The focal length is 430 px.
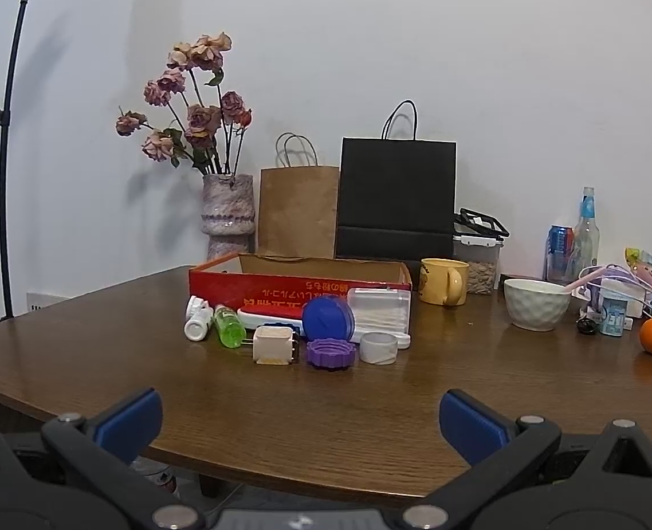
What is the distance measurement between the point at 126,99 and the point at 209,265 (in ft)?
2.60

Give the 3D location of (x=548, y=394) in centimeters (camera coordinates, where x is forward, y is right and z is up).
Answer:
(39.0, 23.5, -13.1)

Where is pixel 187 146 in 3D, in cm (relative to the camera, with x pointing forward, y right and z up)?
(101.3, -34.5, 30.2)

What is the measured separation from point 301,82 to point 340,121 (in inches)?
5.86

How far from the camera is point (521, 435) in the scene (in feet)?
0.26

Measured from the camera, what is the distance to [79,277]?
1262 mm

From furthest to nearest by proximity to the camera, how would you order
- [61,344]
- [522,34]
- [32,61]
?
[32,61] → [522,34] → [61,344]

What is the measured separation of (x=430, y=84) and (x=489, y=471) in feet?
3.37

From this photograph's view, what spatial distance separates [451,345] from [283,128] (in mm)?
726

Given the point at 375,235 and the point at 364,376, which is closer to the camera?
the point at 364,376

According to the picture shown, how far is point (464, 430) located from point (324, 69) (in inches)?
41.04

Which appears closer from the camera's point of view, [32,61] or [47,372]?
[47,372]

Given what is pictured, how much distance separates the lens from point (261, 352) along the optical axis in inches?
17.86

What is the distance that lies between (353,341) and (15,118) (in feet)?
5.18

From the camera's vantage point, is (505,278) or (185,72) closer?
(505,278)

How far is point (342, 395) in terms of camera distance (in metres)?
0.39

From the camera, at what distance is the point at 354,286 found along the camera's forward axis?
1.925ft

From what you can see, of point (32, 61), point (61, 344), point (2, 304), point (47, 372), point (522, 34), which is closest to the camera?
point (47, 372)

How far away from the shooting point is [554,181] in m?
0.91

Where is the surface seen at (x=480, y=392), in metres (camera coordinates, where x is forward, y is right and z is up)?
(0.401, 0.159, -0.127)

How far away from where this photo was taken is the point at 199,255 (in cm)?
114.8

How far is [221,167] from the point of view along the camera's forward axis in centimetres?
102.6

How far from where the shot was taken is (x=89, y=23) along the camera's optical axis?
3.727 ft
